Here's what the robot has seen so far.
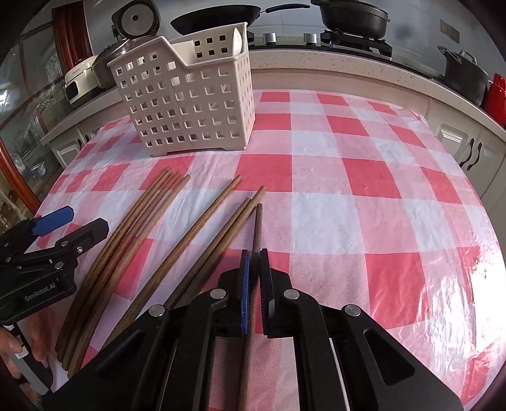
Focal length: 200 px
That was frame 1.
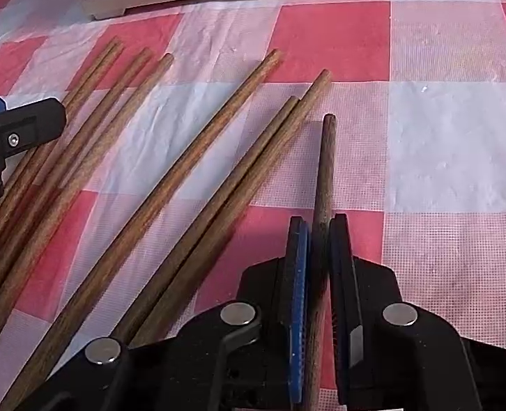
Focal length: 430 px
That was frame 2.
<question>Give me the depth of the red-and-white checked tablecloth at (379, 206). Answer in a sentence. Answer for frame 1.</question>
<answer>From the lens, the red-and-white checked tablecloth at (379, 206) is about 5.9 inches away.</answer>
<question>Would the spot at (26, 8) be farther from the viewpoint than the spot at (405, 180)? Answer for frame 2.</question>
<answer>Yes</answer>
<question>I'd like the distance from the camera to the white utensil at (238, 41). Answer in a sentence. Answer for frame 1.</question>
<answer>The range from the camera to the white utensil at (238, 41) is 5.9 inches.</answer>
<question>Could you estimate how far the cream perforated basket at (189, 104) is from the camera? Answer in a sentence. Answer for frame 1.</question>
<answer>Along the camera's viewing axis, the cream perforated basket at (189, 104) is 6.9 inches out.</answer>
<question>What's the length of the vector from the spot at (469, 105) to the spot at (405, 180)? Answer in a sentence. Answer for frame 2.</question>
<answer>The 3D distance between the spot at (469, 105) and the spot at (405, 180) comes to 1.7 inches.</answer>
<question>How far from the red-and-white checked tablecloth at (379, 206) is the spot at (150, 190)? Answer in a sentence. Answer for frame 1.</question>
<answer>A string stretched from the spot at (150, 190) to the red-and-white checked tablecloth at (379, 206) would measure 9.0 inches.</answer>
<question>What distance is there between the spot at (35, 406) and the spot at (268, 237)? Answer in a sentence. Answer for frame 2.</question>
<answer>The spot at (35, 406) and the spot at (268, 237) are 3.7 inches apart.</answer>
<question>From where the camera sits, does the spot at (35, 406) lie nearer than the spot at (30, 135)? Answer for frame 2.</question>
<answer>Yes</answer>
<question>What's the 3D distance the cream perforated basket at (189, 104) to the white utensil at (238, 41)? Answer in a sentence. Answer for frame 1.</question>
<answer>The distance separating the cream perforated basket at (189, 104) and the white utensil at (238, 41) is roughly 3.5 inches.</answer>
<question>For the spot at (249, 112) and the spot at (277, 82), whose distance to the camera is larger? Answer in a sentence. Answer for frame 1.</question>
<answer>Ranking the spot at (249, 112) and the spot at (277, 82) by depth, the farther comes out as the spot at (277, 82).</answer>
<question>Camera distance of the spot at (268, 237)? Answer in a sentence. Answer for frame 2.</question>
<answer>The camera is separated from the spot at (268, 237) by 5.6 inches.</answer>
